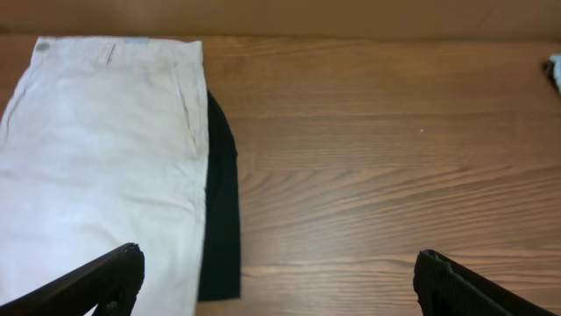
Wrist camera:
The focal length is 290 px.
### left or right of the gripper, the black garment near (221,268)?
left

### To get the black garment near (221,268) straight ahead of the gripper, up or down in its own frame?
down

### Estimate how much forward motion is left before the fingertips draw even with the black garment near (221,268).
about 18.1 cm

